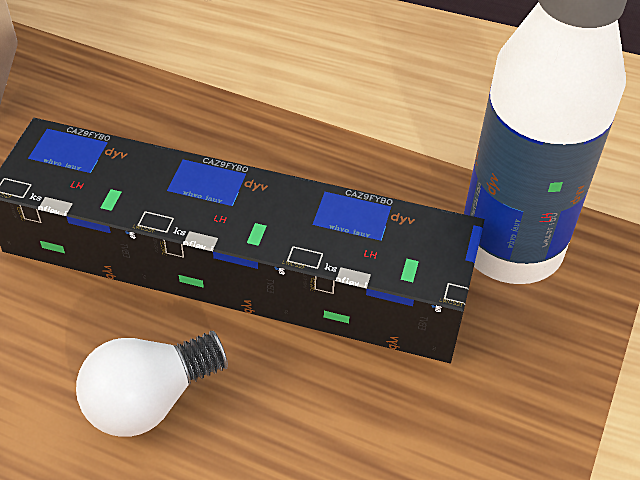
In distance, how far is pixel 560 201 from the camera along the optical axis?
39.0cm

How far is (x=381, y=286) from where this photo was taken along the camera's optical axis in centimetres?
38.1

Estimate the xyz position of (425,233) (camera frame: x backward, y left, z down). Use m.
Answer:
(-0.398, -0.043, -0.003)

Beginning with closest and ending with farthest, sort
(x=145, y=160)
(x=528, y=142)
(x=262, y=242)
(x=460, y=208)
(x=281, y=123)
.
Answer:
(x=528, y=142) < (x=262, y=242) < (x=145, y=160) < (x=460, y=208) < (x=281, y=123)

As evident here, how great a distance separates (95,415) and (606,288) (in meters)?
0.23

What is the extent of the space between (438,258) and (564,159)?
62mm

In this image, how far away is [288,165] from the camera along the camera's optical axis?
1.554 feet

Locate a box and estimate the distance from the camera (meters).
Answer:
(240, 237), 0.395 meters

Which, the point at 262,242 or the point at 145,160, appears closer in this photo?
the point at 262,242

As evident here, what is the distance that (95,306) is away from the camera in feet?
1.38

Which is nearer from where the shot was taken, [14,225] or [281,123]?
[14,225]

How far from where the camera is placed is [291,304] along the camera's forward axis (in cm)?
40.4

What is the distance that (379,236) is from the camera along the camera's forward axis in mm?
397

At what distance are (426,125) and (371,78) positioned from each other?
4.3 centimetres

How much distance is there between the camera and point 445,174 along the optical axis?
47.2 cm

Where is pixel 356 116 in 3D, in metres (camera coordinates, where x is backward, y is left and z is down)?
(-0.496, -0.019, -0.063)

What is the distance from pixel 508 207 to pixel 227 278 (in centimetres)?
11.8

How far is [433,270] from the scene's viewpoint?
38.6 cm
